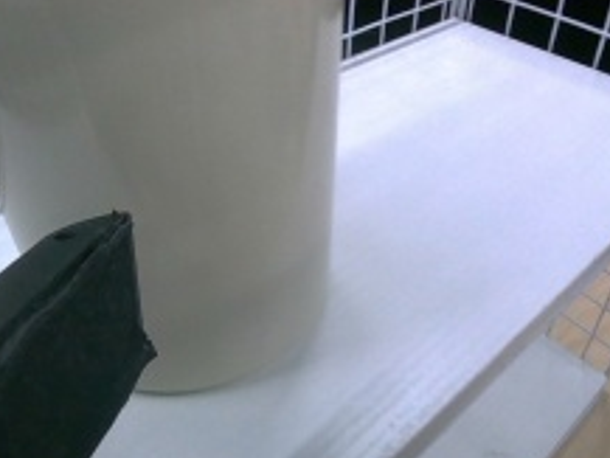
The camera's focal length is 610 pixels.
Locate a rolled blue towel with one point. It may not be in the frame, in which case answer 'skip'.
skip
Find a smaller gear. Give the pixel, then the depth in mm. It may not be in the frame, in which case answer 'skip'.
skip
